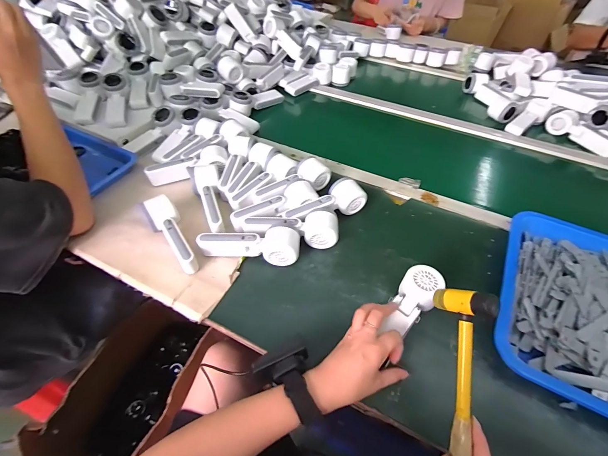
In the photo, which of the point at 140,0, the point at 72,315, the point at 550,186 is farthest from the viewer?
the point at 550,186

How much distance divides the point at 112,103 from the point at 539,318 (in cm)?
98.7

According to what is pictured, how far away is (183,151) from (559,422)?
0.771 meters

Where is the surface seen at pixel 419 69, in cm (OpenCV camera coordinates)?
(44.4, -60.9, 115.5)

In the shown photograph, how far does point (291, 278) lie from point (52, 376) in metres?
0.556

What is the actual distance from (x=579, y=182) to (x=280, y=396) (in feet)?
5.093

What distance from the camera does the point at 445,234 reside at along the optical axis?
0.573m

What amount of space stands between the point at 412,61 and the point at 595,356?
109.1cm

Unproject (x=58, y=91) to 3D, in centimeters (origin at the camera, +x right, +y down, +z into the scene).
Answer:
(-65.7, -36.6, 80.2)

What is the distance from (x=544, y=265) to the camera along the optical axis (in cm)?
48.6

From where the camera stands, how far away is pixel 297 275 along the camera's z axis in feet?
1.669

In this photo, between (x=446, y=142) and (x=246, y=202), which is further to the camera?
(x=446, y=142)

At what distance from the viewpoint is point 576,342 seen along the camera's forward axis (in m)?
0.410

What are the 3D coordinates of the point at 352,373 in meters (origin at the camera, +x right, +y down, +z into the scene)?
(0.059, 0.175, 0.360)

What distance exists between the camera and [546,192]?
54.03 inches

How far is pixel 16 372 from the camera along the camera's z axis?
21.34 inches

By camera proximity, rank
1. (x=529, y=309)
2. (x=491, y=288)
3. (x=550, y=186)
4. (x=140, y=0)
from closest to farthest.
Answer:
(x=529, y=309) → (x=491, y=288) → (x=140, y=0) → (x=550, y=186)

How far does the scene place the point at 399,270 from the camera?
51.4 centimetres

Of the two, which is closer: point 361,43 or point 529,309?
point 529,309

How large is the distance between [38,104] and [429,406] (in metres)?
0.777

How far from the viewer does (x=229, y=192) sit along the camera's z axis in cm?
58.0

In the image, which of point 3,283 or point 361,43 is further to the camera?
point 361,43

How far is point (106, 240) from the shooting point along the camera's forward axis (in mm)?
536
